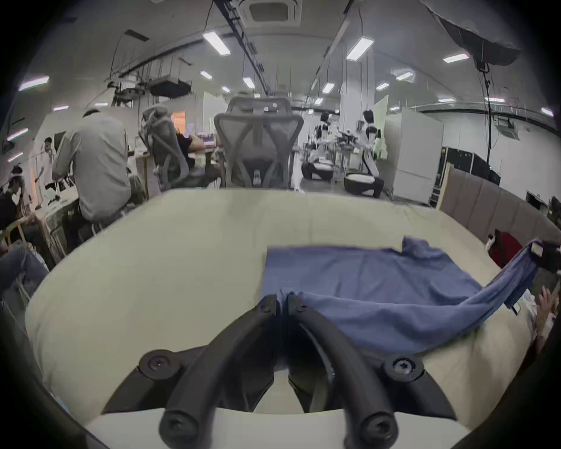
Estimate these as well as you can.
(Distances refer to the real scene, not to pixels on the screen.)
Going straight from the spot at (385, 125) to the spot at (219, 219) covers 3.88 m.
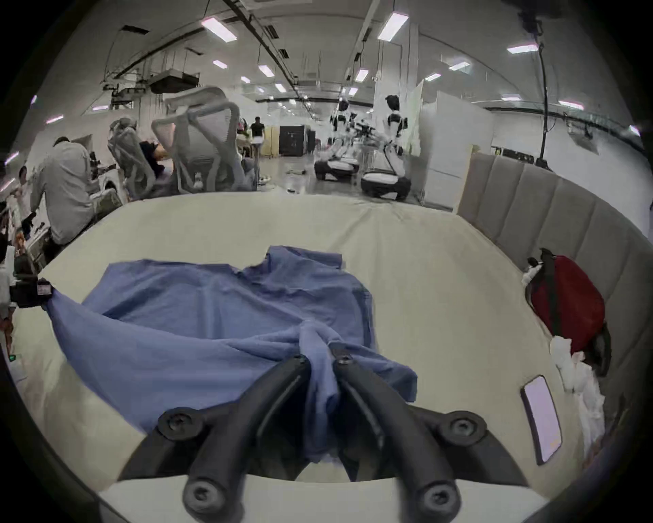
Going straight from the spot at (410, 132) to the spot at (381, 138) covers 0.92 m.
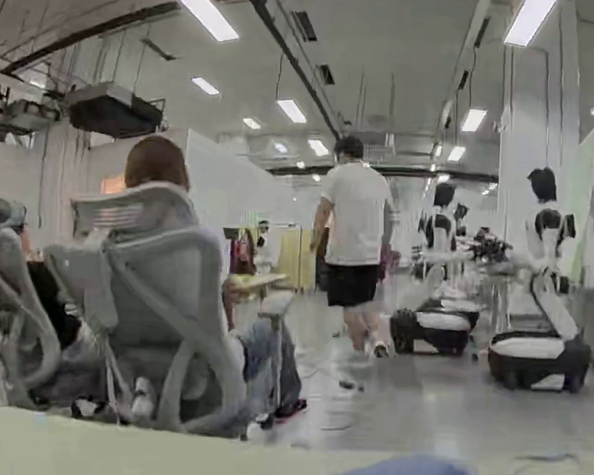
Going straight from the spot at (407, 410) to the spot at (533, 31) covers 3.97 m.
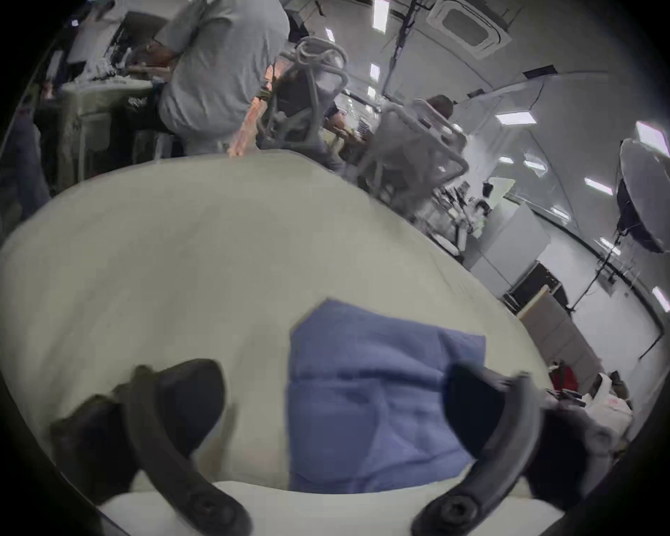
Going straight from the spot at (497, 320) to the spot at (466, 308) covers 0.34 m.
